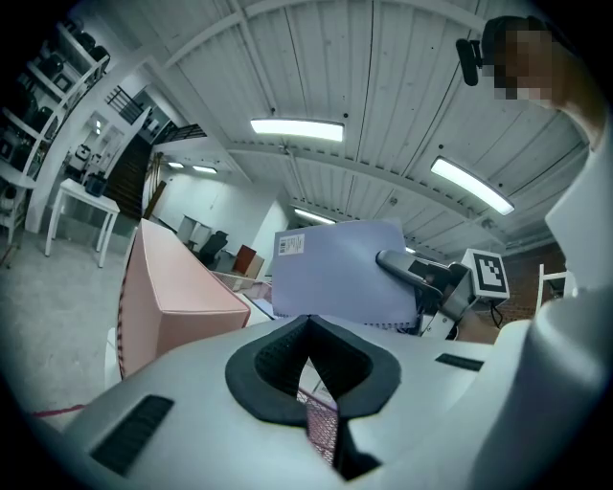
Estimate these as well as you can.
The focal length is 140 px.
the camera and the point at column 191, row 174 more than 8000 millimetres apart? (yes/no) No
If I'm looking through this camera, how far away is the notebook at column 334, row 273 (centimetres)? 23.6
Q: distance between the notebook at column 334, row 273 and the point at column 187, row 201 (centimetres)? 554.2
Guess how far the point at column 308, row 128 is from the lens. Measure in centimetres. 134.4
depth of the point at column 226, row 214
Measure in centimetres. 357.0
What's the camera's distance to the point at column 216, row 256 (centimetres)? 291.7
